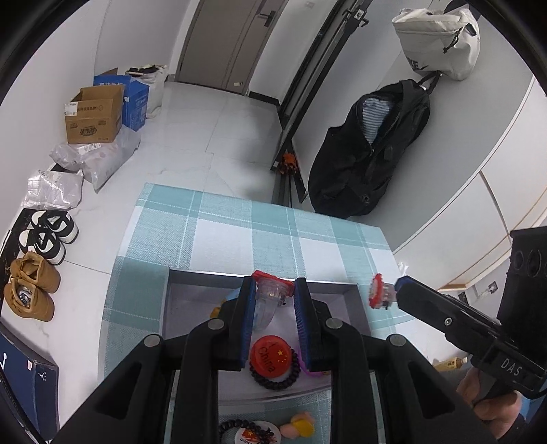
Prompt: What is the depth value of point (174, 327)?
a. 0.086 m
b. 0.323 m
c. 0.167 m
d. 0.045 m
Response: c. 0.167 m

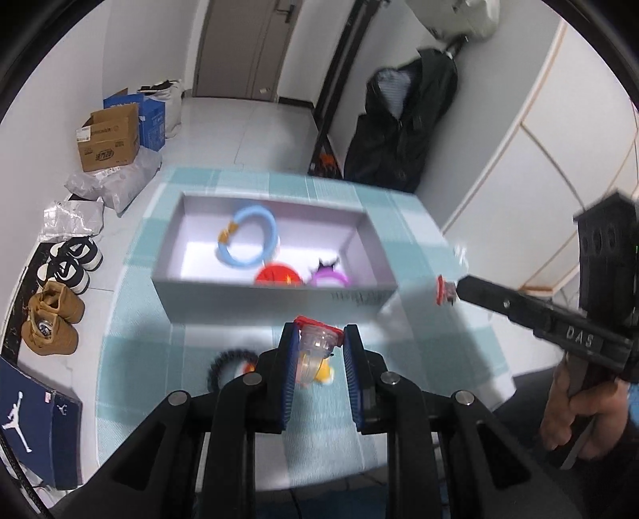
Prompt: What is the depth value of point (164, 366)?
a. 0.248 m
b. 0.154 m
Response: b. 0.154 m

